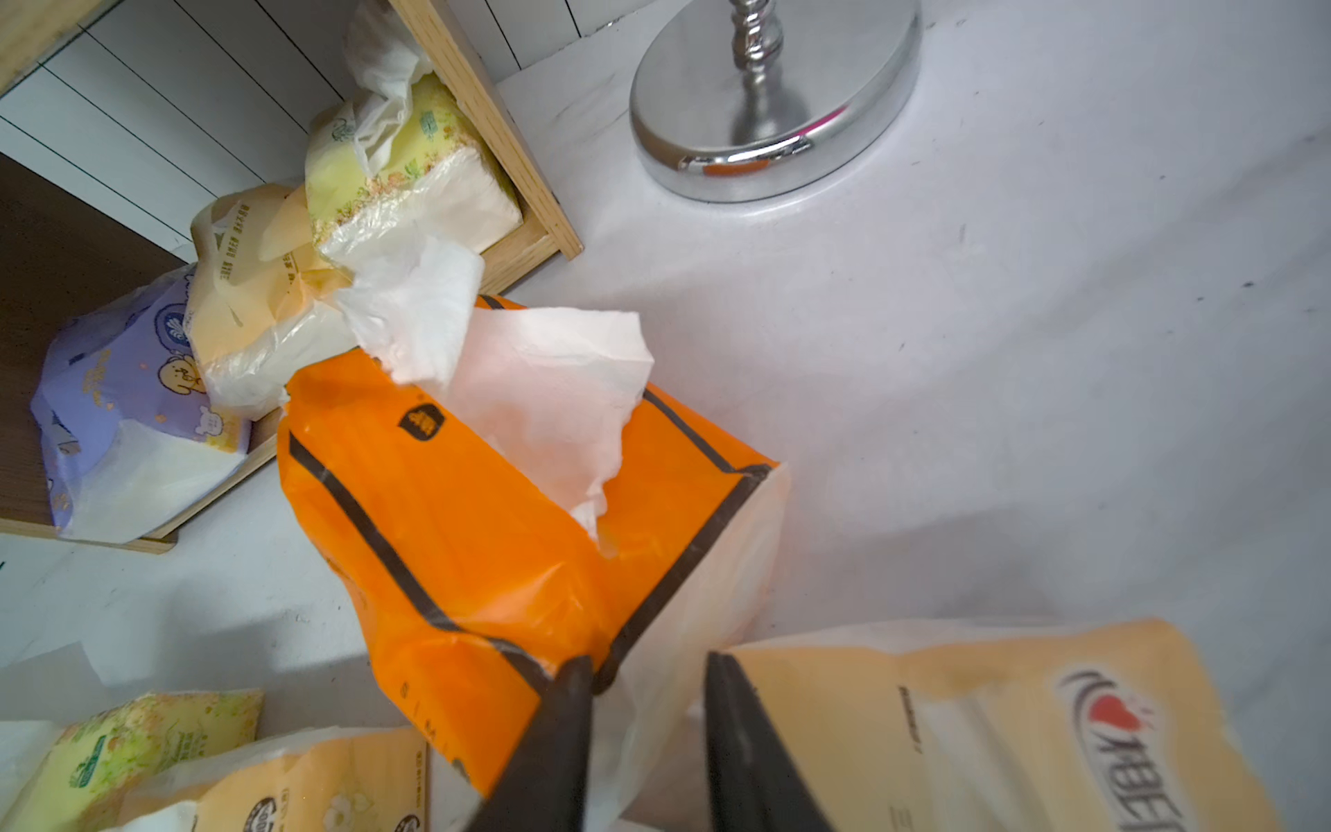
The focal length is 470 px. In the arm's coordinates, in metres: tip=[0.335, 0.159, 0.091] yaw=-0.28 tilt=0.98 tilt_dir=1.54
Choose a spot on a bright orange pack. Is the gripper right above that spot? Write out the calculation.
Bright orange pack: pixel (487, 591)
Going straight down, the gripper lands at: (730, 679)
Error right in the image: about -0.029 m
Error up in the image: about 0.015 m
Image right, in the arm's axes = (cos(yaw), sin(yaw)) = (cos(-0.28), sin(-0.28)) = (0.961, -0.276)
Image up, in the arm's axes = (-sin(yaw), cos(yaw)) = (0.276, 0.961)
Move = error right * image right + error up * image up = -0.029 * (0.961, -0.276) + 0.015 * (0.276, 0.961) = (-0.024, 0.022) m
Goal = tip + move = (0.335, 0.159) + (-0.024, 0.022) = (0.311, 0.181) m
Distance to move = sqrt((-0.024)^2 + 0.022^2) = 0.033 m
Lined up (within 0.02 m)? 0.033 >= 0.02, so no
